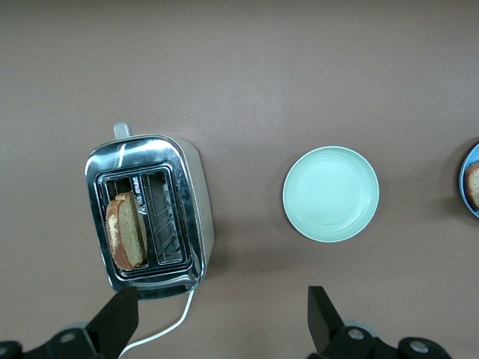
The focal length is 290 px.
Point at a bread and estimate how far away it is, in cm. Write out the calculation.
Pixel: (125, 228)
Endpoints: (120, 194), (131, 269)
Size in the image = sqrt((131 - 120)^2 + (269 - 194)^2) = 76 px
Real size: about 10.8 cm
Distance = focal length * real size / size in the image = 290 * 10.8 / 76 = 41.2 cm
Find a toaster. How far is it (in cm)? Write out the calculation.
Pixel: (157, 167)
Endpoints: (137, 135), (166, 296)
Size in the image = sqrt((166 - 137)^2 + (296 - 135)^2) = 164 px
Real size: about 24.5 cm
Distance = focal length * real size / size in the image = 290 * 24.5 / 164 = 43.3 cm
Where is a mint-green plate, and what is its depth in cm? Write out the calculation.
Pixel: (331, 186)
Endpoints: (283, 194), (379, 194)
Size in the image = 379 - 283 = 96 px
Real size: about 19.8 cm
Distance = focal length * real size / size in the image = 290 * 19.8 / 96 = 59.8 cm
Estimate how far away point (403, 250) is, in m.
0.628
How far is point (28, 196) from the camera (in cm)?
60.4
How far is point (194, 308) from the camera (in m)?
0.634
